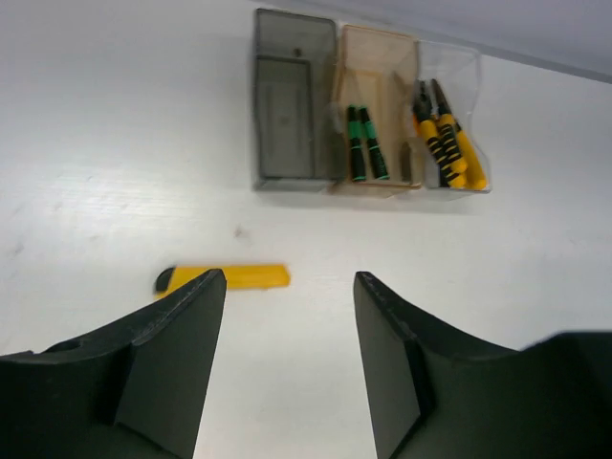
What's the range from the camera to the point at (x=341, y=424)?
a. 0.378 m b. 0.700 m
a. 0.378 m
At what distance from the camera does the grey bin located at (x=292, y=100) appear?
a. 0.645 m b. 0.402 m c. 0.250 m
b. 0.402 m
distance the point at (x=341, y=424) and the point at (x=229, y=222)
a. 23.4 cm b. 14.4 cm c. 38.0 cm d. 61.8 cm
a. 23.4 cm
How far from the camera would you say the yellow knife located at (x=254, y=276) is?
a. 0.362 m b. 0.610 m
a. 0.362 m
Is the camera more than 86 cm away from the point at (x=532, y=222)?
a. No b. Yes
a. No
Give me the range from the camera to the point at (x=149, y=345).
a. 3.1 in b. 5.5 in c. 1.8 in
a. 3.1 in
